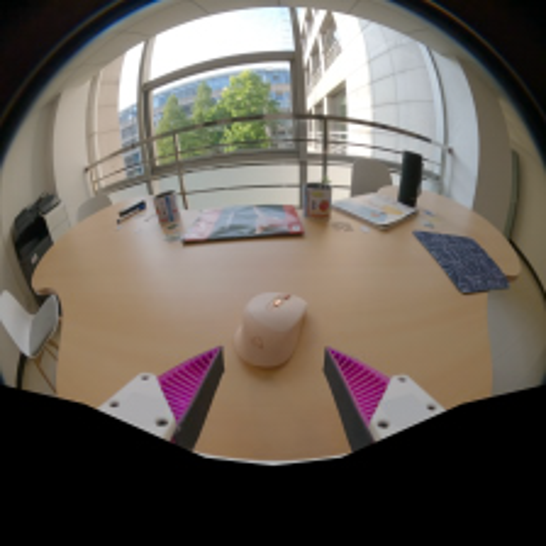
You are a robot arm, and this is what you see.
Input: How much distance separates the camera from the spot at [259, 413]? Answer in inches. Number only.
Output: 7.0
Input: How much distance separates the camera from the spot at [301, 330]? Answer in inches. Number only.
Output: 10.0
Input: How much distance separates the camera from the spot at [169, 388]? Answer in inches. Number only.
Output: 3.4
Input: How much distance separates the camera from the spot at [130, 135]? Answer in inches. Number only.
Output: 58.7
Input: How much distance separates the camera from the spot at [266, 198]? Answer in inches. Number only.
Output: 73.5
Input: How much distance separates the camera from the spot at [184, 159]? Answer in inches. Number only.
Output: 65.4
